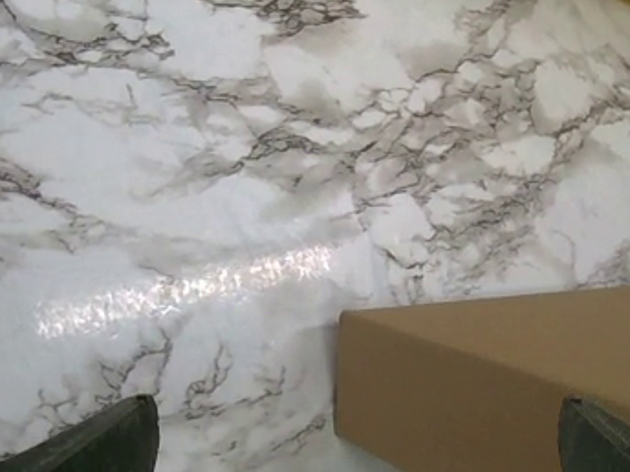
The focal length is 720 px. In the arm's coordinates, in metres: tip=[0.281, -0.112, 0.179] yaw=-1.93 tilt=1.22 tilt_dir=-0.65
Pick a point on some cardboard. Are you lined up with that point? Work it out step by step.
Cardboard: at (451, 388)
Where the gripper would land if lowered straight down: (109, 455)
Gap right in the image ≈ 0.099 m
Gap up in the image ≈ 0.024 m
Image right, in the arm's axes = (cos(yaw), sin(yaw)) = (cos(-1.93), sin(-1.93)) = (-0.352, -0.936)
Image up, in the arm's axes = (-sin(yaw), cos(yaw)) = (0.936, -0.352)
Move = gap right × image right + gap up × image up = 0.099 × (-0.352, -0.936) + 0.024 × (0.936, -0.352) = (-0.012, -0.101) m
New position = tip + move = (0.281, -0.112) + (-0.012, -0.101) = (0.269, -0.213) m
Length of the move = √((-0.012)² + (-0.101)²) = 0.102 m
Lined up (within 0.02 m)? 0.102 ≥ 0.02, so no
